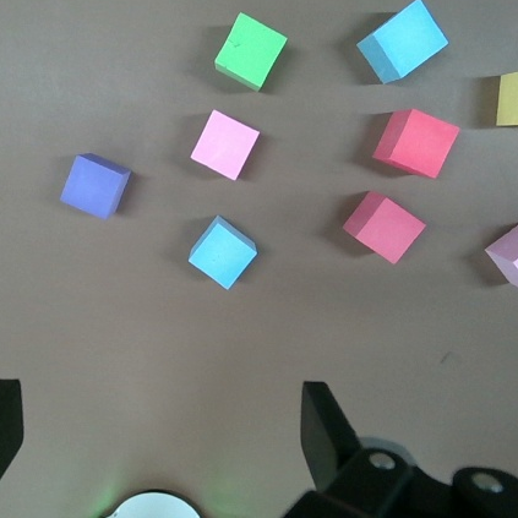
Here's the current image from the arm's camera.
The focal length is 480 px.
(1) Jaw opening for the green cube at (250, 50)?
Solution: It measures about 5.9 cm.
